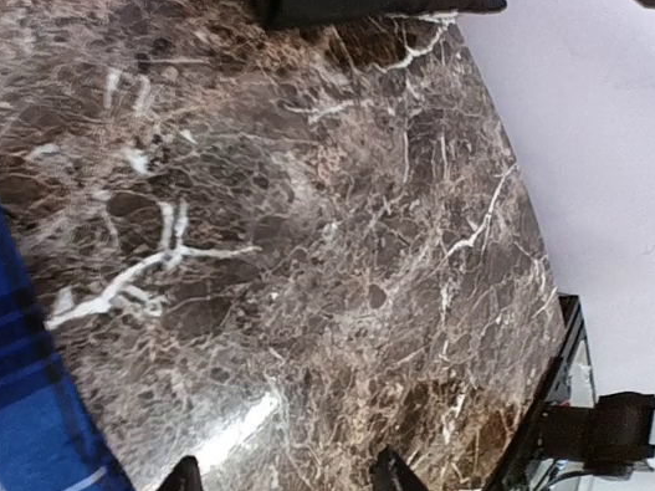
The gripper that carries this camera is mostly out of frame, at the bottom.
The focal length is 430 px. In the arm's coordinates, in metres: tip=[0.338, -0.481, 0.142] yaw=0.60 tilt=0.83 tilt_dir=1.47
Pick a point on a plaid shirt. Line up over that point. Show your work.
Plaid shirt: at (0, 455)
Spot straight below the gripper: (147, 401)
Gap right in the picture ≈ -0.069 m
Gap up in the picture ≈ -0.014 m
Picture right, in the arm's axes = (cos(yaw), sin(yaw)) = (cos(0.60), sin(0.60)) = (0.825, 0.565)
Picture up, in the arm's axes = (-sin(yaw), cos(yaw)) = (-0.565, 0.825)
Move = gap right × picture right + gap up × picture up = -0.069 × (0.825, 0.565) + (-0.014) × (-0.565, 0.825) = (-0.049, -0.051) m
Target = tip + move = (0.338, -0.481) + (-0.049, -0.051) = (0.289, -0.532) m
Distance to move = √((-0.049)² + (-0.051)²) = 0.071 m
Already lined up (within 0.02 m)? 0.071 ≥ 0.02, so no
